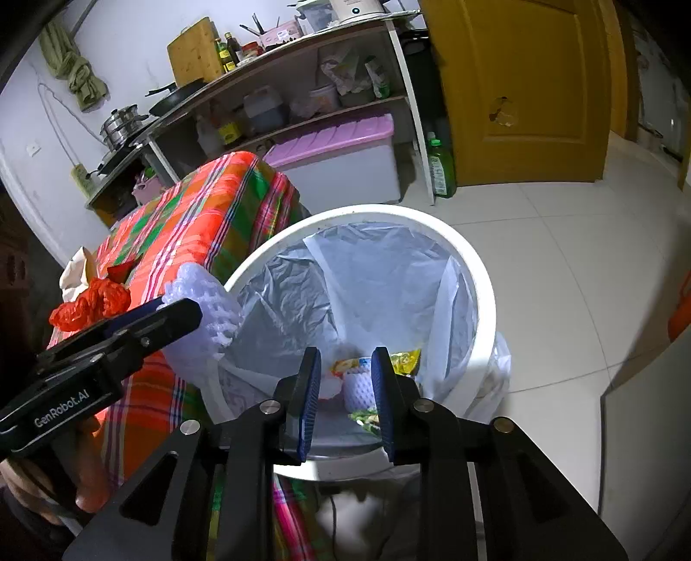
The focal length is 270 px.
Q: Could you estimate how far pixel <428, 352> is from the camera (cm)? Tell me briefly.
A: Pixel <428, 352> is at a depth of 28.7 cm.
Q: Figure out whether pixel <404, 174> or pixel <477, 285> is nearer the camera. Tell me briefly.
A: Checking pixel <477, 285> against pixel <404, 174>, the one with less depth is pixel <477, 285>.
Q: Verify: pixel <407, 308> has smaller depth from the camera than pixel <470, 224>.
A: Yes.
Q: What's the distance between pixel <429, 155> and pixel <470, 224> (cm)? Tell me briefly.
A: The distance from pixel <429, 155> to pixel <470, 224> is 28.7 cm.
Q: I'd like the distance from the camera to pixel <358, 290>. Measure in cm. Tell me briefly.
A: The camera sees pixel <358, 290> at a depth of 31.0 cm.
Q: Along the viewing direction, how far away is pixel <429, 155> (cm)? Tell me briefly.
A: The range from the camera to pixel <429, 155> is 82.9 cm.
